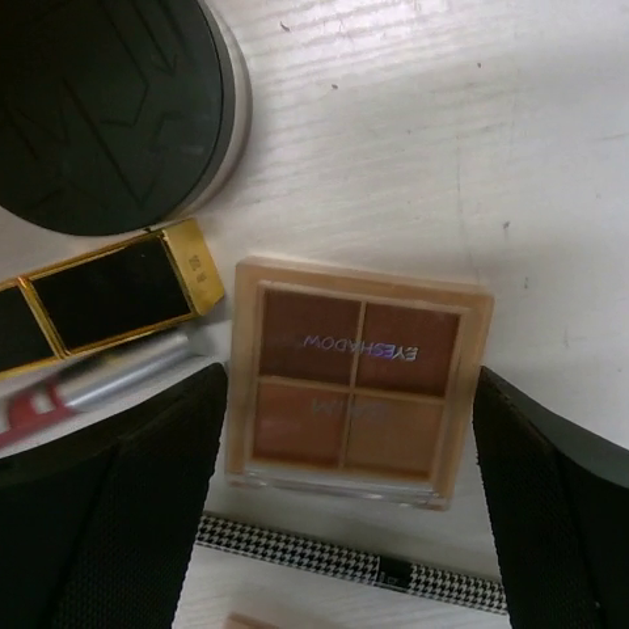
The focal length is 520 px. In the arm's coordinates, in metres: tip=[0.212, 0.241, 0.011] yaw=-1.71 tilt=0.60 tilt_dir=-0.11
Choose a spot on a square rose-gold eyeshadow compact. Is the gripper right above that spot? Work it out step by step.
Square rose-gold eyeshadow compact: at (355, 380)
Spot straight below the gripper: (349, 379)
Error right in the image ~ 0.003 m
Error up in the image ~ 0.001 m
Image right, in the arm's axes = (cos(yaw), sin(yaw)) = (cos(-1.71), sin(-1.71)) = (-0.139, -0.990)
Image up, in the arm's axes = (-sin(yaw), cos(yaw)) = (0.990, -0.139)
Move = error right * image right + error up * image up = 0.003 * (-0.139, -0.990) + 0.001 * (0.990, -0.139) = (0.001, -0.003) m
New position = tip + move = (0.212, 0.241) + (0.001, -0.003) = (0.213, 0.238) m
Length of the move = sqrt(0.001**2 + (-0.003)**2) = 0.003 m
Lined up (within 0.02 m)? 0.003 < 0.02, so yes
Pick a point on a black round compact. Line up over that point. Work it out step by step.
Black round compact: at (84, 106)
Spot straight below the gripper: (349, 379)
Error right in the image ~ -0.051 m
Error up in the image ~ 0.071 m
Image right, in the arm's axes = (cos(yaw), sin(yaw)) = (cos(-1.71), sin(-1.71)) = (-0.139, -0.990)
Image up, in the arm's axes = (-sin(yaw), cos(yaw)) = (0.990, -0.139)
Move = error right * image right + error up * image up = -0.051 * (-0.139, -0.990) + 0.071 * (0.990, -0.139) = (0.077, 0.041) m
New position = tip + move = (0.212, 0.241) + (0.077, 0.041) = (0.289, 0.282) m
Length of the move = sqrt(0.077**2 + 0.041**2) = 0.087 m
Lined up before the move (within 0.02 m)? 0.087 >= 0.02, so no
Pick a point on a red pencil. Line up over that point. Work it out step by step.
Red pencil: at (30, 413)
Spot straight below the gripper: (349, 379)
Error right in the image ~ -0.090 m
Error up in the image ~ -0.009 m
Image right, in the arm's axes = (cos(yaw), sin(yaw)) = (cos(-1.71), sin(-1.71)) = (-0.139, -0.990)
Image up, in the arm's axes = (-sin(yaw), cos(yaw)) = (0.990, -0.139)
Move = error right * image right + error up * image up = -0.090 * (-0.139, -0.990) + (-0.009) * (0.990, -0.139) = (0.004, 0.090) m
New position = tip + move = (0.212, 0.241) + (0.004, 0.090) = (0.216, 0.331) m
Length of the move = sqrt(0.004**2 + 0.090**2) = 0.090 m
Lined up before the move (within 0.02 m)? 0.090 >= 0.02, so no
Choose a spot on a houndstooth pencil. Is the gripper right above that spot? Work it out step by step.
Houndstooth pencil: at (359, 565)
Spot straight below the gripper: (349, 379)
Error right in the image ~ 0.003 m
Error up in the image ~ -0.066 m
Image right, in the arm's axes = (cos(yaw), sin(yaw)) = (cos(-1.71), sin(-1.71)) = (-0.139, -0.990)
Image up, in the arm's axes = (-sin(yaw), cos(yaw)) = (0.990, -0.139)
Move = error right * image right + error up * image up = 0.003 * (-0.139, -0.990) + (-0.066) * (0.990, -0.139) = (-0.066, 0.006) m
New position = tip + move = (0.212, 0.241) + (-0.066, 0.006) = (0.146, 0.247) m
Length of the move = sqrt((-0.066)**2 + 0.006**2) = 0.066 m
Lined up (within 0.02 m)? 0.066 >= 0.02, so no
